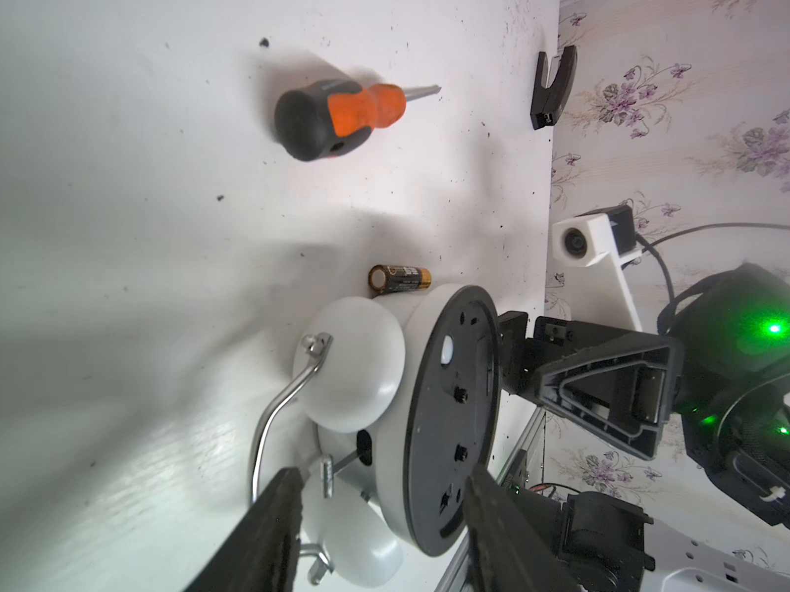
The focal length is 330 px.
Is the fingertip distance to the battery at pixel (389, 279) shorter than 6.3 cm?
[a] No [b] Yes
a
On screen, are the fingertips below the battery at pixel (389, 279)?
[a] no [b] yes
b
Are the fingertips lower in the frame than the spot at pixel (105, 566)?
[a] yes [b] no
b
